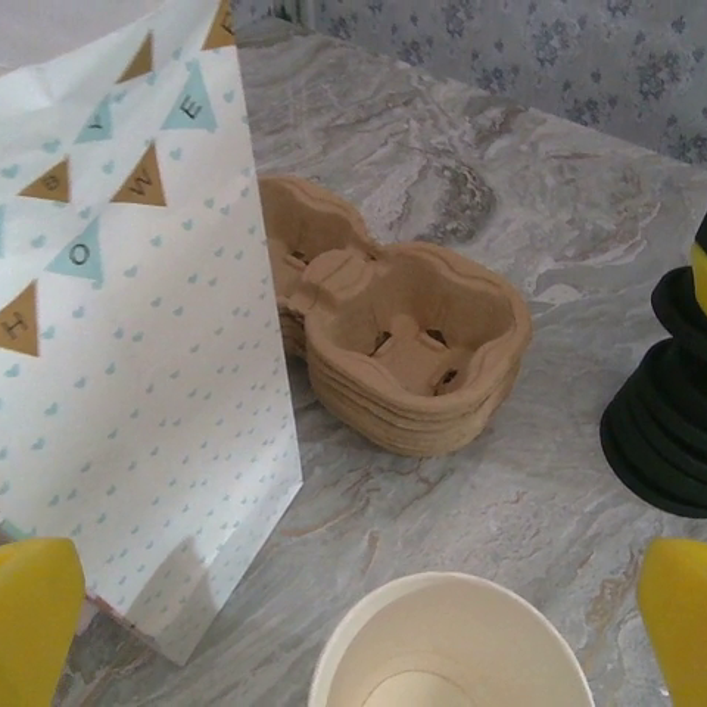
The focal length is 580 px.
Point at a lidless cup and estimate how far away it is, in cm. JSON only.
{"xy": [449, 648], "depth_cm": 24.8}
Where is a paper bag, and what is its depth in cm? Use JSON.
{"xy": [65, 295], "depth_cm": 13.2}
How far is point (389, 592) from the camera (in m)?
0.198
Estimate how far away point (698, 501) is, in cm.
30.6
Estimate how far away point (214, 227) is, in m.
0.167
